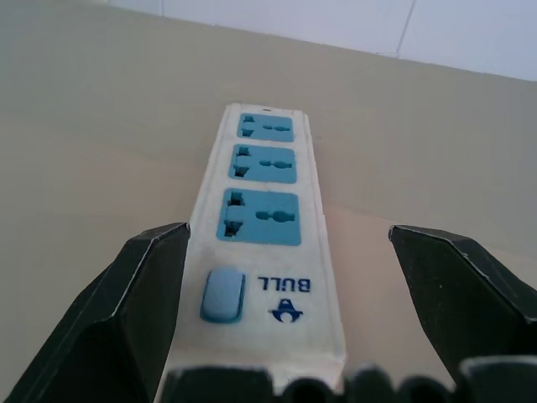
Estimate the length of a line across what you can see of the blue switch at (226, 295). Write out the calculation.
True span ≈ 1.3 cm
Endpoints: (203, 293), (243, 297)
Span in pixels = √((243 - 203)² + (297 - 293)²) = 40 px
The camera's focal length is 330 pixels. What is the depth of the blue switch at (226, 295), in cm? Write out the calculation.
Distance from the camera = focal length · true span / span in pixels = 330 · 1.3 / 40 = 10.7 cm
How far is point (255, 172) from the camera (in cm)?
16.9
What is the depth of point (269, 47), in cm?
43.6
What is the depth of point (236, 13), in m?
0.459
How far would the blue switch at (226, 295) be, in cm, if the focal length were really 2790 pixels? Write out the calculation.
Distance from the camera = focal length · true span / span in pixels = 2790 · 1.3 / 40 = 90.7 cm
